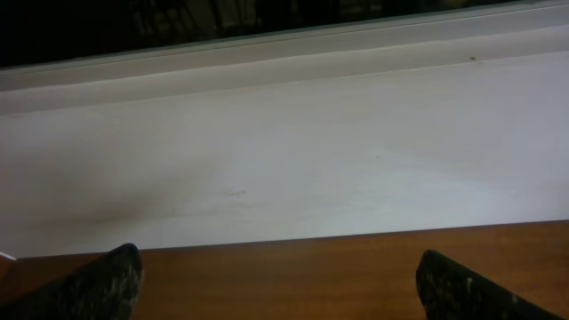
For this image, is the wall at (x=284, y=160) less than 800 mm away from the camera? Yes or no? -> yes
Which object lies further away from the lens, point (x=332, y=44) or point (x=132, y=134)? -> point (x=132, y=134)
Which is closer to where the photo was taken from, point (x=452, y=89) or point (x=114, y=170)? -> point (x=452, y=89)
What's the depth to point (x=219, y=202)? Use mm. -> 466 mm
